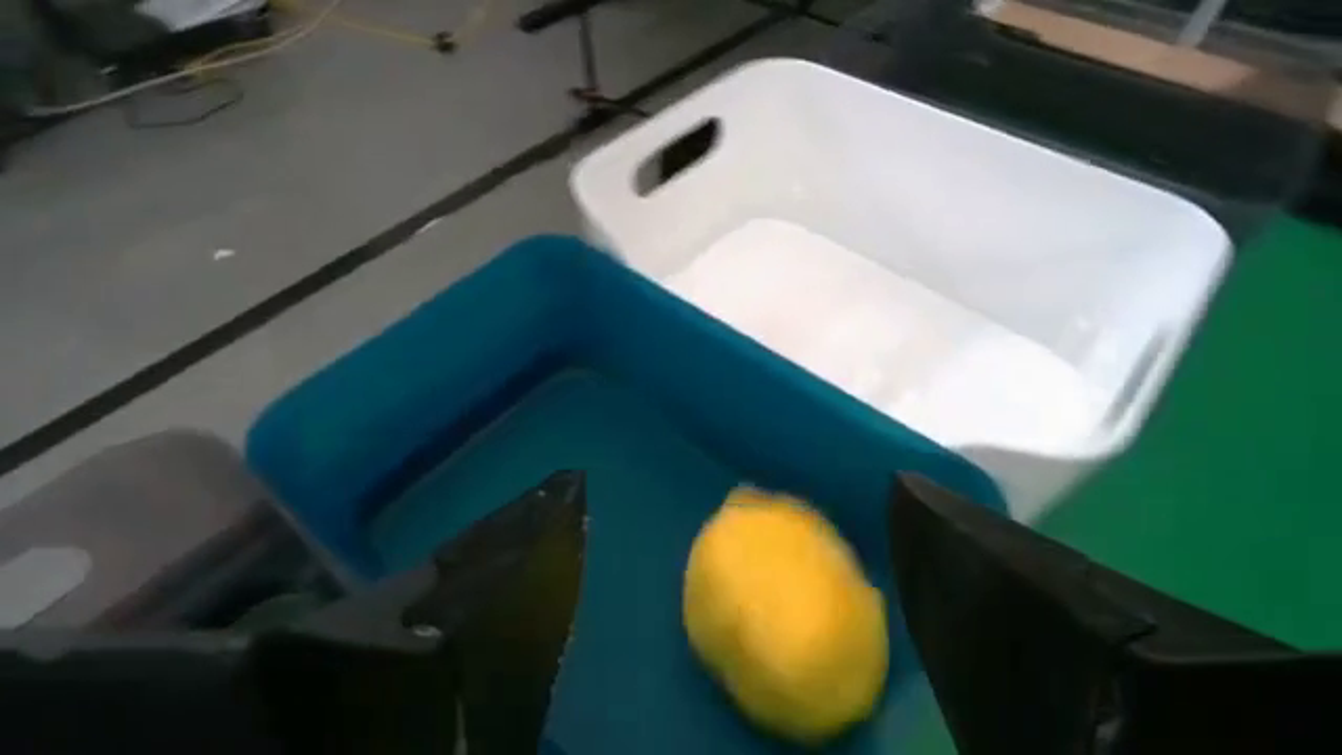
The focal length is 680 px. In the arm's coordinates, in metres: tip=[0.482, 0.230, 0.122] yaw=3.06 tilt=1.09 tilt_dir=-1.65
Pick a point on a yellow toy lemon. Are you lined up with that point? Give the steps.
Yellow toy lemon: at (787, 609)
Going straight down, the gripper lands at: (720, 729)
Error right in the image: about 0.018 m
Error up in the image: about 0.018 m
Image right, in the arm's axes = (cos(yaw), sin(yaw)) = (cos(3.06), sin(3.06)) = (-0.997, 0.082)
Image up, in the arm's axes = (-sin(yaw), cos(yaw)) = (-0.082, -0.997)
Move = error right * image right + error up * image up = 0.018 * (-0.997, 0.082) + 0.018 * (-0.082, -0.997) = (-0.019, -0.016) m
New position = tip + move = (0.482, 0.230) + (-0.019, -0.016) = (0.463, 0.214) m
Distance to move = sqrt((-0.019)^2 + (-0.016)^2) = 0.025 m
Lined up (within 0.02 m)? 0.025 >= 0.02, so no
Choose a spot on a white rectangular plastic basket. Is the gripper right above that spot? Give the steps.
White rectangular plastic basket: at (946, 273)
Going straight down, the gripper lands at: (720, 729)
Error right in the image: about 0.109 m
Error up in the image: about 0.181 m
Image right, in the arm's axes = (cos(yaw), sin(yaw)) = (cos(3.06), sin(3.06)) = (-0.997, 0.082)
Image up, in the arm's axes = (-sin(yaw), cos(yaw)) = (-0.082, -0.997)
Move = error right * image right + error up * image up = 0.109 * (-0.997, 0.082) + 0.181 * (-0.082, -0.997) = (-0.124, -0.172) m
New position = tip + move = (0.482, 0.230) + (-0.124, -0.172) = (0.358, 0.058) m
Distance to move = sqrt((-0.124)^2 + (-0.172)^2) = 0.212 m
Lined up (within 0.02 m)? 0.212 >= 0.02, so no
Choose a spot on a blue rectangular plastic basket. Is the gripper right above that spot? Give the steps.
Blue rectangular plastic basket: at (453, 420)
Going straight down, the gripper lands at: (720, 729)
Error right in the image: about -0.098 m
Error up in the image: about 0.104 m
Image right, in the arm's axes = (cos(yaw), sin(yaw)) = (cos(3.06), sin(3.06)) = (-0.997, 0.082)
Image up, in the arm's axes = (-sin(yaw), cos(yaw)) = (-0.082, -0.997)
Move = error right * image right + error up * image up = -0.098 * (-0.997, 0.082) + 0.104 * (-0.082, -0.997) = (0.089, -0.112) m
New position = tip + move = (0.482, 0.230) + (0.089, -0.112) = (0.571, 0.118) m
Distance to move = sqrt(0.089^2 + (-0.112)^2) = 0.143 m
Lined up (within 0.02 m)? 0.143 >= 0.02, so no
